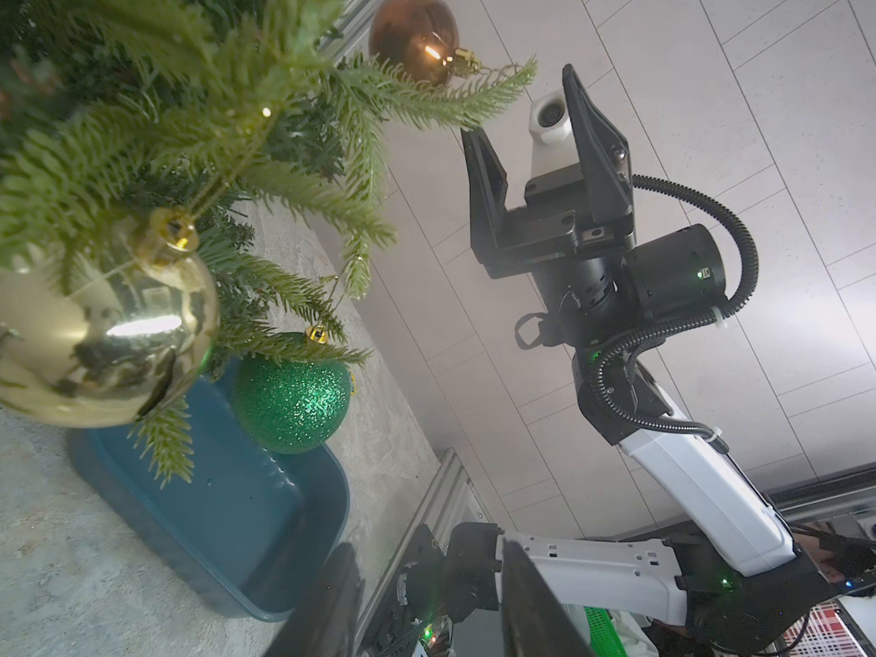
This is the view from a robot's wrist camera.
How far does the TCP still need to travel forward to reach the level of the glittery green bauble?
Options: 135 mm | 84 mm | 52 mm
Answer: 84 mm
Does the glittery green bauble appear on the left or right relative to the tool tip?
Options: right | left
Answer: left
